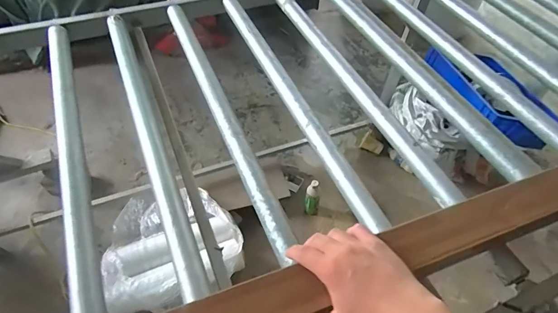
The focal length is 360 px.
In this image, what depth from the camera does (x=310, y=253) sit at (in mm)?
397

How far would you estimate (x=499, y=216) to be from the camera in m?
0.457

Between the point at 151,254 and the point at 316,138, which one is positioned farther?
the point at 151,254

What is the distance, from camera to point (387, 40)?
3.056 feet

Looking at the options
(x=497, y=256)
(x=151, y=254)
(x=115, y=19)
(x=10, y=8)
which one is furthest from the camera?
(x=10, y=8)

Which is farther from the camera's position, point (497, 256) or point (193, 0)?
point (193, 0)

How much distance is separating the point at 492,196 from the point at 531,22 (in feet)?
2.717

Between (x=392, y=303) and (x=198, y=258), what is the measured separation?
1.003 ft

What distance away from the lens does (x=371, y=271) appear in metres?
0.359

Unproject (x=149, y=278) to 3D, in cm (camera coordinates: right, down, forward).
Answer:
(-47.2, 44.5, 129.7)

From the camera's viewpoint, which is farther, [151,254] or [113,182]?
[113,182]

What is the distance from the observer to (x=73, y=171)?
0.597 meters

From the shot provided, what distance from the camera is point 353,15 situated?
3.233 feet

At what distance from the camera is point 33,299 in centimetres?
165.6

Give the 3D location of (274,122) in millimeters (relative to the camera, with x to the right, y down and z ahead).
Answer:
(-23, -186, 1945)

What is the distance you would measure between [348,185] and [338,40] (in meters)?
2.077

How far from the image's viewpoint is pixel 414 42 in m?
1.510

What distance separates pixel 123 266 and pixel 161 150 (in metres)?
0.881

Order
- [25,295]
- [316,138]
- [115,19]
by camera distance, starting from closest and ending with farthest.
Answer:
[316,138] → [115,19] → [25,295]

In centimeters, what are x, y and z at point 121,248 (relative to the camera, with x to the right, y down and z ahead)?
(-63.1, 36.8, 143.0)

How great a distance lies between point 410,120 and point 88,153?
1603 millimetres

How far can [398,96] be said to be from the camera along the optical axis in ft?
5.641

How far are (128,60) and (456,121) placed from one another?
0.715m
